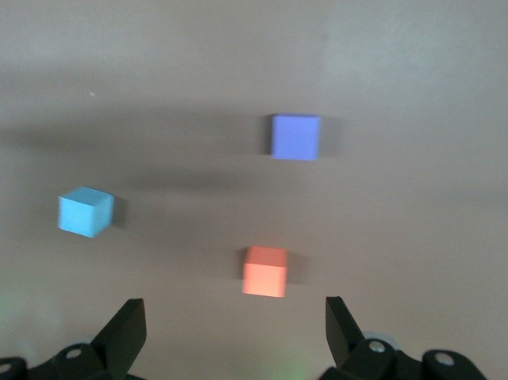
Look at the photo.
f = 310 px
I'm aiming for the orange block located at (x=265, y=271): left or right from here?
Right

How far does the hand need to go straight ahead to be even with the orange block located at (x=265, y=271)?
13.3in

